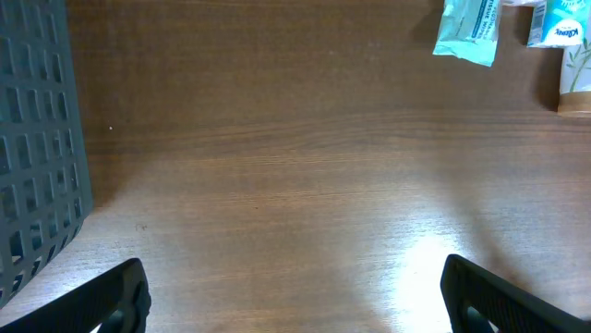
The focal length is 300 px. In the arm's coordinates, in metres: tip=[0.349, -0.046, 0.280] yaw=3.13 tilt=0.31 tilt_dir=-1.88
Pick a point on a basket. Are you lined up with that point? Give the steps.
Basket: pixel (37, 139)
Where the gripper would land: (274, 157)
Gap right in the image ≈ -0.215 m
Gap up in the image ≈ 0.029 m
Image right, in the arm's axes = (cos(yaw), sin(yaw)) = (cos(3.13), sin(3.13)) = (-1.000, 0.012)
Image up, in the arm's axes = (-sin(yaw), cos(yaw)) = (-0.012, -1.000)
Move = gap right * image right + gap up * image up = -0.215 * (-1.000, 0.012) + 0.029 * (-0.012, -1.000) = (0.215, -0.032) m
Target = tip + move = (0.349, -0.046) + (0.215, -0.032) = (0.564, -0.078) m
Length of the move = sqrt(0.215^2 + (-0.032)^2) = 0.217 m
Lined up (within 0.02 m)? 0.217 >= 0.02, so no
